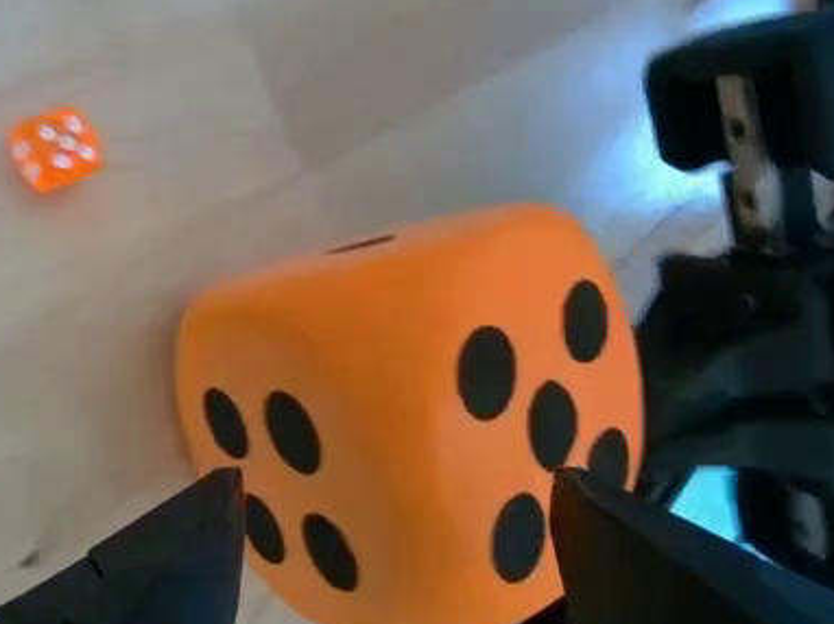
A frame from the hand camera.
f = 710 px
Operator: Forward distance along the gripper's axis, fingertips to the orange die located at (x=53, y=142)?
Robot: Roughly 69mm ahead of the tips.
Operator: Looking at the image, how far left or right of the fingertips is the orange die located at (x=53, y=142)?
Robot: Probably 71mm left.
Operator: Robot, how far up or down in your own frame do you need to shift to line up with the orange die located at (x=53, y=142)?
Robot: Shift 51mm up to line up.
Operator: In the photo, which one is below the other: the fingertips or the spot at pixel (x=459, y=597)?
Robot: In the photo, the spot at pixel (x=459, y=597) is below the fingertips.
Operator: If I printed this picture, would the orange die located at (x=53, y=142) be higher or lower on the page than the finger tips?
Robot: The orange die located at (x=53, y=142) is higher in the picture.
